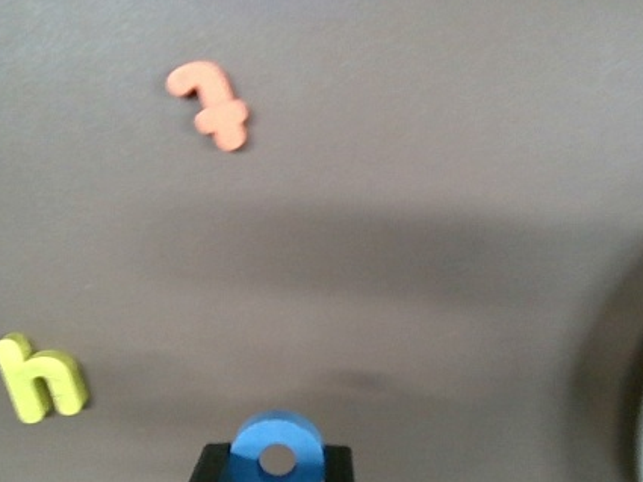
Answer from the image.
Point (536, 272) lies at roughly 219mm from the camera.
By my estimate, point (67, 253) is 207mm from the camera.
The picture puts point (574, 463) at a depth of 235mm.
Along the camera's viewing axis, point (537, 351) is 225mm out.
